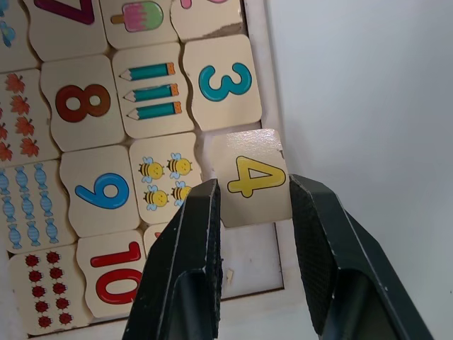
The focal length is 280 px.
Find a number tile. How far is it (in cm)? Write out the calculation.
Position in the image: (248, 161)
Edge pixels: (243, 132), (258, 223)
Size in the image = √((258 − 243)² + (223 − 132)²) = 92 px
True size ≈ 3.3 cm
Depth = focal length × true size ÷ size in the image = 280 × 3.3 ÷ 92 = 10.0 cm
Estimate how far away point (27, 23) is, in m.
0.105
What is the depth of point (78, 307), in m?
0.118
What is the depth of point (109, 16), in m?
0.106
